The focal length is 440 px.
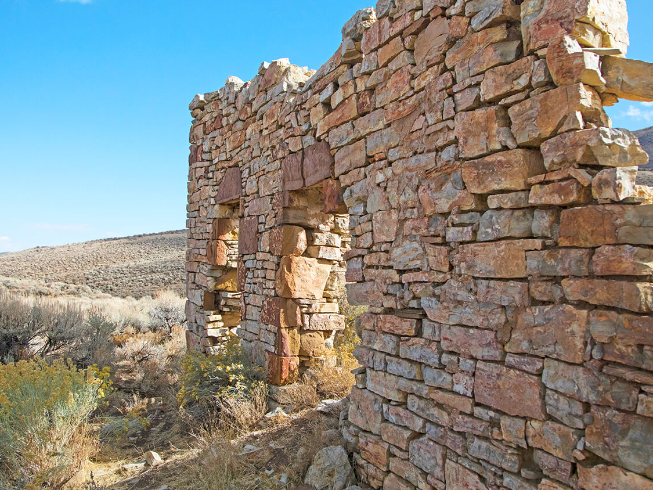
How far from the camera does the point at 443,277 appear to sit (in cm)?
311

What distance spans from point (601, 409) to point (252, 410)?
145 inches

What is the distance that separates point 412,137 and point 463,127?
0.59m

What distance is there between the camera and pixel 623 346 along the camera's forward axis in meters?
2.07

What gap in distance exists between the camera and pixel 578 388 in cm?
222

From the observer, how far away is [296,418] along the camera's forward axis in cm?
485

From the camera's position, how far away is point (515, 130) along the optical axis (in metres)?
2.60

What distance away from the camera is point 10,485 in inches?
150

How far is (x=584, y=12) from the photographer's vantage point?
7.60 feet

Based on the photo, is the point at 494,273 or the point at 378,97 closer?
the point at 494,273

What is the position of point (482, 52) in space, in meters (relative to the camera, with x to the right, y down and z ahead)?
(0.99, -1.22, 2.80)

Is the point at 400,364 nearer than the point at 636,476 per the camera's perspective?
No

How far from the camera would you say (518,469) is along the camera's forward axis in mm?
2485

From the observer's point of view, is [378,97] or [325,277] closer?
[378,97]

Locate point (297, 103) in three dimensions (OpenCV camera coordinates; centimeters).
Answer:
(-35, -169, 527)

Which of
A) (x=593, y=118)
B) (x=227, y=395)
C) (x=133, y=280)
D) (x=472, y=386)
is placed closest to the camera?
(x=593, y=118)

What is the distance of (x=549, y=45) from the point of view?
7.97 ft

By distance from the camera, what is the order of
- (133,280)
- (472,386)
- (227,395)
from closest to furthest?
(472,386) → (227,395) → (133,280)

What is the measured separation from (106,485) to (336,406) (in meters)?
2.30

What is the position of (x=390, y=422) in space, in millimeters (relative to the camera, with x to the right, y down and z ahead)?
(514, 1417, 3523)

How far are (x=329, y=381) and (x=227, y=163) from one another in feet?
12.4

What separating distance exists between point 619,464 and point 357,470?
2.24 metres

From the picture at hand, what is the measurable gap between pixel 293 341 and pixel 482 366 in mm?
2961
